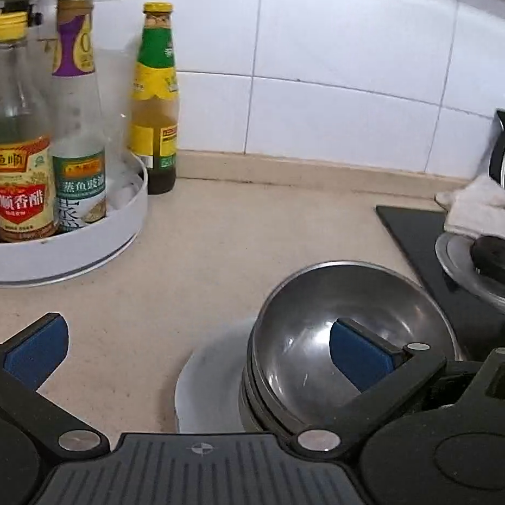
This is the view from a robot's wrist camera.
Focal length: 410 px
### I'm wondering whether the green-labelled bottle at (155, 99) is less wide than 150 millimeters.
Yes.

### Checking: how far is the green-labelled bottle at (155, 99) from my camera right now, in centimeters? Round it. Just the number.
50

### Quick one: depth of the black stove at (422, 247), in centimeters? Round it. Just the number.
49

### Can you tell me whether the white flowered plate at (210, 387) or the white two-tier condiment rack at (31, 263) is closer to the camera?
white flowered plate

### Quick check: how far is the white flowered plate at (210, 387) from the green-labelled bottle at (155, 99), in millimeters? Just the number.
361

